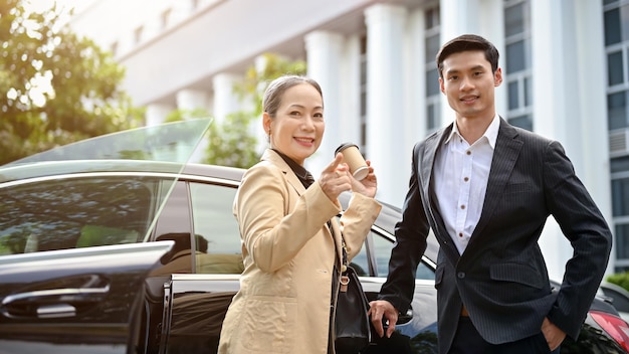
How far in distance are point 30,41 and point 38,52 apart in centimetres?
34

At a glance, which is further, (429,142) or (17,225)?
(429,142)

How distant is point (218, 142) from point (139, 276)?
625 inches

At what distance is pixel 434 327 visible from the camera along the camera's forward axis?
10.2 ft

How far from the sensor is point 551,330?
89.4 inches

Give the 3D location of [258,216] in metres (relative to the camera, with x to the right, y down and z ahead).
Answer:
(-0.17, 0.12, 2.17)

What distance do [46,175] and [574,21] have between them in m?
14.4

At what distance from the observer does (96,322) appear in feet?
5.65

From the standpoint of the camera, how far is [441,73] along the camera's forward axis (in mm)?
2605

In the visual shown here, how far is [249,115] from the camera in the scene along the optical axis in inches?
711

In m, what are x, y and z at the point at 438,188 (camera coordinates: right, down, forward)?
(0.44, 0.04, 2.54)

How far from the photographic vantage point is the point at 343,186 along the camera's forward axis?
84.7 inches

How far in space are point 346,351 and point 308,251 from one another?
0.45m

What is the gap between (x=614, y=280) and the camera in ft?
42.0

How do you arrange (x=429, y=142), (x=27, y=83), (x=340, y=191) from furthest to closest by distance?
(x=27, y=83), (x=429, y=142), (x=340, y=191)

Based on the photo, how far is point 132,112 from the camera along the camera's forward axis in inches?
631

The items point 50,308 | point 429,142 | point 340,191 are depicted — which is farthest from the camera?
point 429,142

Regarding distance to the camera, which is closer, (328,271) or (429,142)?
(328,271)

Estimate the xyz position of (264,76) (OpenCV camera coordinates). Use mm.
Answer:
(-1177, -2366, 16844)

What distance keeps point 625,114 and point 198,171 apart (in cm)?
1322

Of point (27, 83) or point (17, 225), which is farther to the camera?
point (27, 83)

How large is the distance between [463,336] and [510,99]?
1477cm

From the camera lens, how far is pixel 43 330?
170 cm
